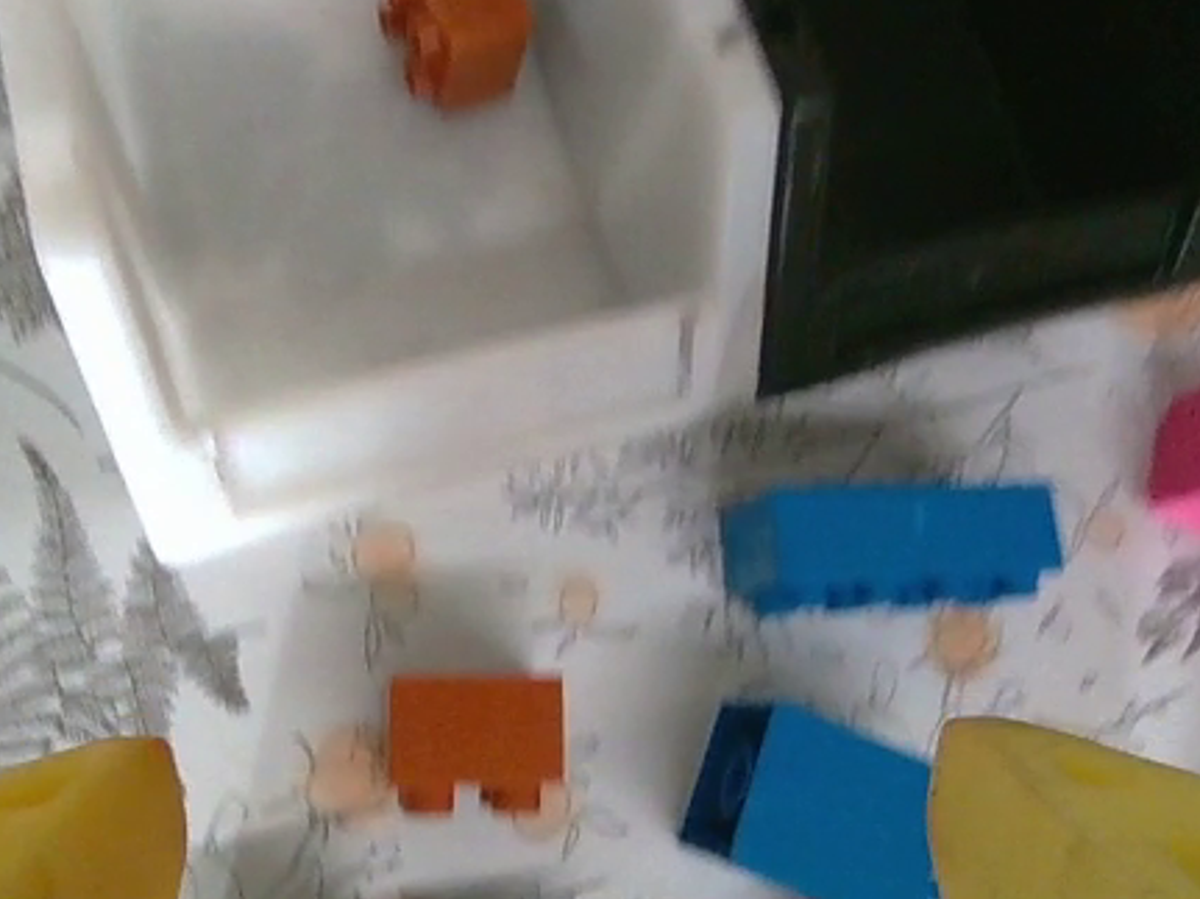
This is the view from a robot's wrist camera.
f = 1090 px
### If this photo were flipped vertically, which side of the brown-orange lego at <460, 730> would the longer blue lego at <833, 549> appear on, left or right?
right

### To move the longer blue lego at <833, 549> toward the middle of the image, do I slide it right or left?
left

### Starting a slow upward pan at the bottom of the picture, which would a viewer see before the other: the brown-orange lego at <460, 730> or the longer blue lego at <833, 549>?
the brown-orange lego

